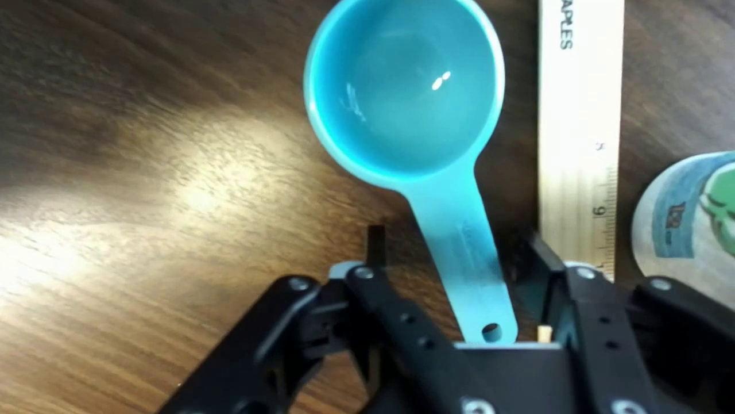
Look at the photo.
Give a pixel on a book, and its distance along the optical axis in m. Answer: This image doesn't seem to have a book in it.
Does the wooden ruler fall at a range of less than 0.3 metres from the camera? (Y/N) Answer: Y.
From where the camera sits, does the spot at (599, 288) lie nearer than the spot at (236, 133)? (Y/N) Answer: Y.
Depth of the scoop at pixel (436, 181) from the viewer? Answer in a sentence. Answer: The distance from the camera to the scoop at pixel (436, 181) is 0.142 metres.
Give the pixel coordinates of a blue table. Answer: I can't tell, because I don't see any blue table.
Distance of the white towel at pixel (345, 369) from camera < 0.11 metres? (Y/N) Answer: I can't answer that: there isn't a white towel in the photo.
How far into the scene is the spot at (215, 85), counting from the camera? Answer in a sentence. Answer: From the lens, the spot at (215, 85) is about 0.164 metres away.
Is the dark wooden table at pixel (86, 345) nearer than 0.09 metres to the camera or not? (Y/N) Answer: N.
